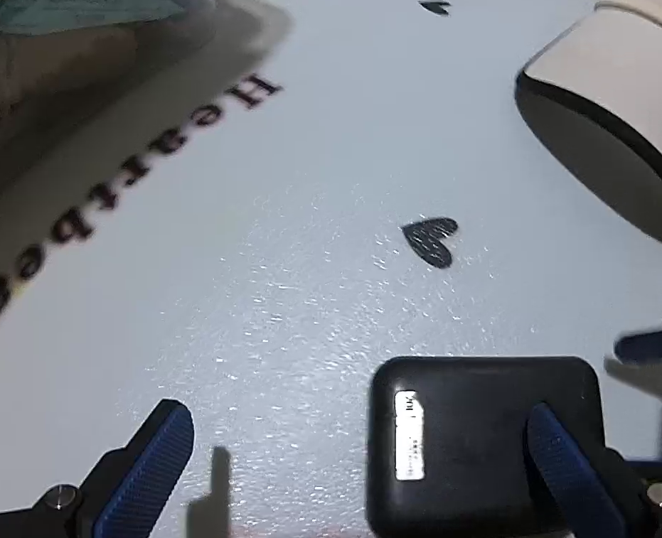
Q: I want to know how far pixel (123, 18) is from the camera.
A: 20.6 centimetres.
Q: I want to know how far pixel (66, 381) is from the camera.
A: 15.2 centimetres.
Q: I want to know how far pixel (362, 502) is from the camera.
A: 12.9 centimetres.
Q: I want to know how far pixel (498, 259) is from the camera.
A: 17.2 centimetres.
Q: I want to know how far pixel (623, 437) is from the camera.
A: 13.1 centimetres.
Q: I want to know how far pixel (210, 315) is from the camera.
A: 16.5 centimetres.
Q: Distance, pixel (66, 381) to pixel (210, 315)?
A: 7.0 centimetres.
Q: Give me the depth of pixel (530, 288).
A: 16.5 centimetres.
